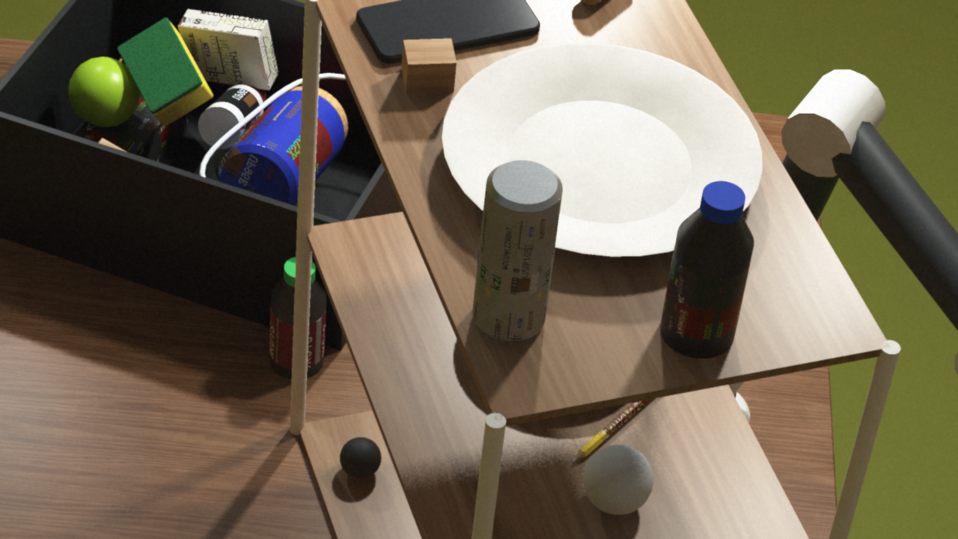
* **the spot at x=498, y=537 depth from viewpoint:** 1.99 metres
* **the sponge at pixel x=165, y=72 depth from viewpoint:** 2.54 metres
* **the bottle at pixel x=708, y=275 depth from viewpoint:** 1.72 metres
